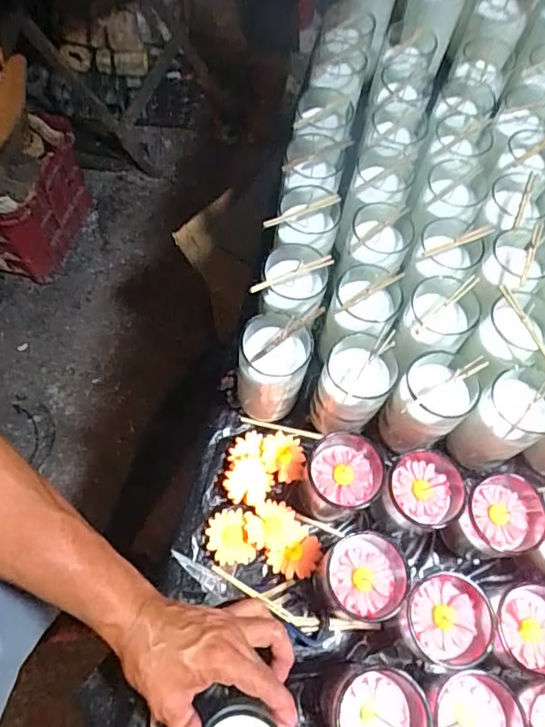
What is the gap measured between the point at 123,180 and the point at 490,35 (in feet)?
3.551

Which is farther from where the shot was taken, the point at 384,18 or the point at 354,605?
the point at 384,18

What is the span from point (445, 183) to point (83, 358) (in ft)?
3.422

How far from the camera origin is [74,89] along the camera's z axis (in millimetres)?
1434

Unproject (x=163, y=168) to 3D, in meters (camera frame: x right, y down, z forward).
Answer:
(-0.344, -0.614, 1.682)

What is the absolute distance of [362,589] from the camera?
45.7cm

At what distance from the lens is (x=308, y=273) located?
55.2cm

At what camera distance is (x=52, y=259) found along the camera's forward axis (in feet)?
4.489

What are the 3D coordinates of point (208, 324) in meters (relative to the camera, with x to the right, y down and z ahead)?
(-0.173, -0.106, 1.448)

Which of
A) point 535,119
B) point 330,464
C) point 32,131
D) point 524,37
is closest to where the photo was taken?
point 330,464

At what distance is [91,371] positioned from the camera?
136.5cm

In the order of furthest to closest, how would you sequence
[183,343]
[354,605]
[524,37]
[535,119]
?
[183,343] > [524,37] > [535,119] > [354,605]

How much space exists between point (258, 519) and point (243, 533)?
20mm

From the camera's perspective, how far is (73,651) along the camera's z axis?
1.108 meters

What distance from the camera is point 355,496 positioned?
494mm

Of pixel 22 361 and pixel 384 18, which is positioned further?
pixel 22 361

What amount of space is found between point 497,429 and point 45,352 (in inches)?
46.64

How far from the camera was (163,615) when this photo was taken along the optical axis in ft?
1.417

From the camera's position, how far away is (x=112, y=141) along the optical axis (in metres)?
1.505

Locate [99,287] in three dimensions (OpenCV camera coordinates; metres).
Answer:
(-0.471, -0.207, 1.457)

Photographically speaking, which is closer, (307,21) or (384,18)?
(384,18)

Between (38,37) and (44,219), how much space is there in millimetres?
409

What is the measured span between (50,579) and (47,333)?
3.614 ft
